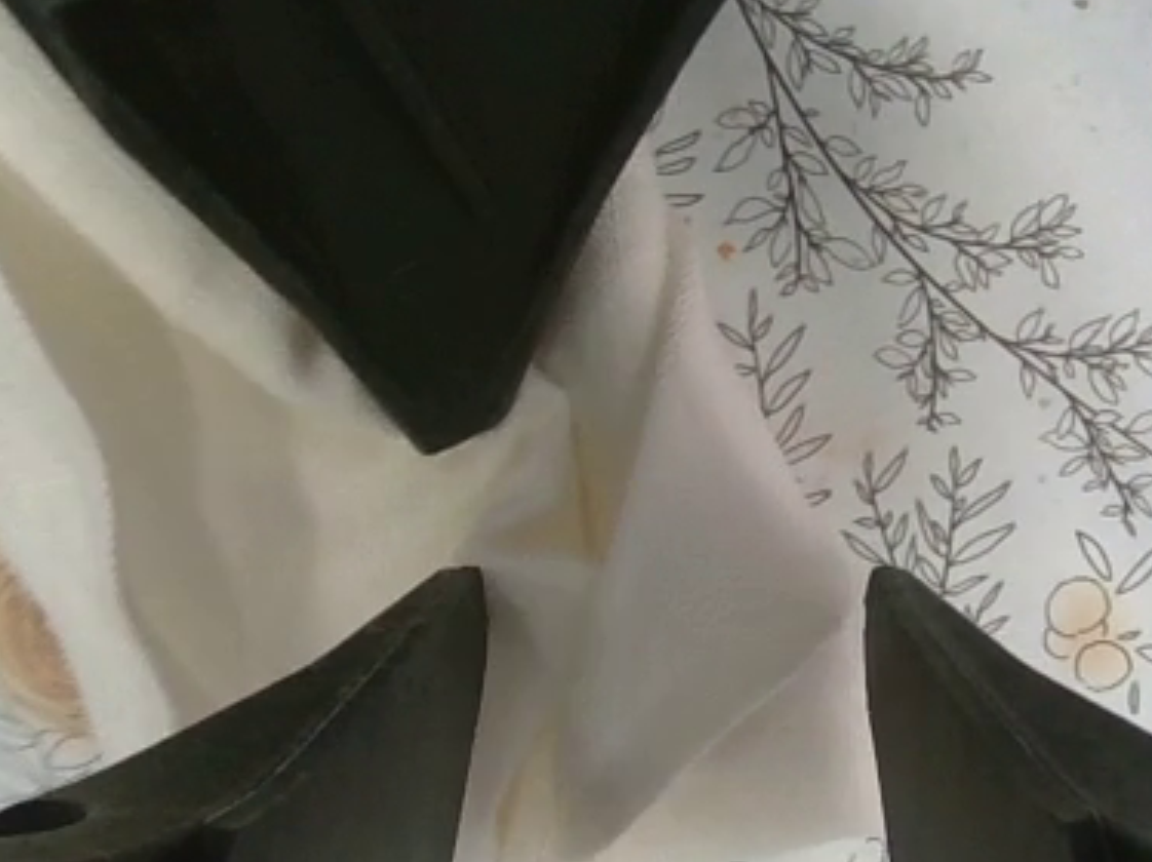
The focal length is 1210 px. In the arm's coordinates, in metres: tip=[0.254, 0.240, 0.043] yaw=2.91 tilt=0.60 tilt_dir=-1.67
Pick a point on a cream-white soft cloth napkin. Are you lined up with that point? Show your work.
Cream-white soft cloth napkin: pixel (183, 475)
Going straight down, the gripper lands at: (670, 599)
Gap right in the picture ≈ -0.066 m
Gap up in the picture ≈ 0.012 m
Picture right, in the arm's axes = (cos(yaw), sin(yaw)) = (cos(2.91), sin(2.91)) = (-0.973, 0.230)
Picture up, in the arm's axes = (-sin(yaw), cos(yaw)) = (-0.230, -0.973)
Move = gap right * picture right + gap up * picture up = -0.066 * (-0.973, 0.230) + 0.012 * (-0.230, -0.973) = (0.061, -0.027) m
Goal = tip + move = (0.254, 0.240) + (0.061, -0.027) = (0.315, 0.213) m
Length of the move = sqrt(0.061^2 + (-0.027)^2) = 0.067 m
Lined up (within 0.02 m)? 0.067 >= 0.02, so no
